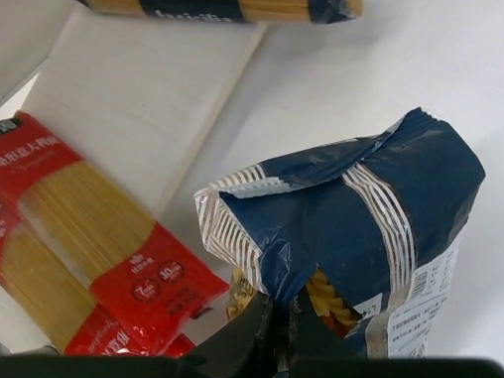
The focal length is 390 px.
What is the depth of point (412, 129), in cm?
15.2
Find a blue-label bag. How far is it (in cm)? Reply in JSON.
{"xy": [372, 209], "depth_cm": 13.2}
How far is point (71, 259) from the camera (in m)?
0.311
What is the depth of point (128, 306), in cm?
29.2
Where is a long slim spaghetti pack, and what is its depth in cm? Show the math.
Location: (138, 271)
Opposite edges: (57, 256), (121, 192)
Apparent size = sqrt((121 - 57)**2 + (256 - 192)**2) = 91 px
Physical size ~ 7.6 cm
Depth = focal length * physical size / apparent size = 390 * 7.6 / 91 = 32.6 cm
